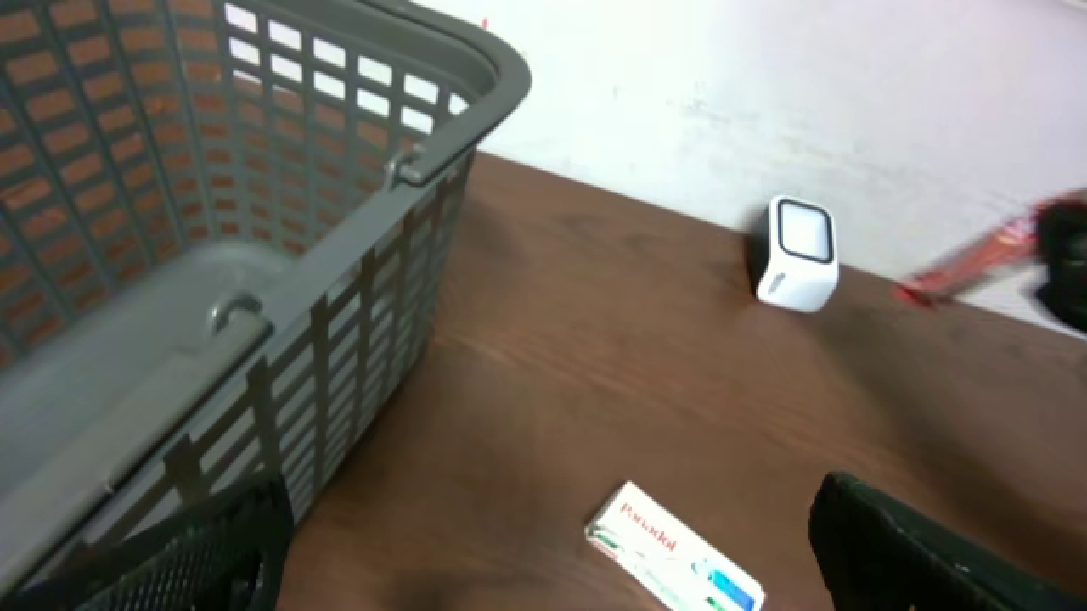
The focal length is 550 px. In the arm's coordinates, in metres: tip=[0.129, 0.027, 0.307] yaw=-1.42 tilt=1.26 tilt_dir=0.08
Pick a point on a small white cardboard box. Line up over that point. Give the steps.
Small white cardboard box: pixel (685, 571)
Where the gripper would land: below the picture
Offset right in the picture ≈ 0.172 m
Offset up in the picture ≈ 0.103 m
Picture right, in the arm's axes = (cos(yaw), sin(yaw)) = (cos(-1.42), sin(-1.42)) = (0.150, -0.989)
Picture up, in the arm's axes = (-sin(yaw), cos(yaw)) = (0.989, 0.150)
Move = offset right * picture right + offset up * picture up = 0.172 * (0.150, -0.989) + 0.103 * (0.989, 0.150) = (0.128, -0.155) m
New position = tip + move = (0.129, 0.027) + (0.128, -0.155) = (0.257, -0.128) m
Distance to move = sqrt(0.128^2 + (-0.155)^2) = 0.201 m
Lined up before the move (within 0.02 m)? 0.201 >= 0.02, so no
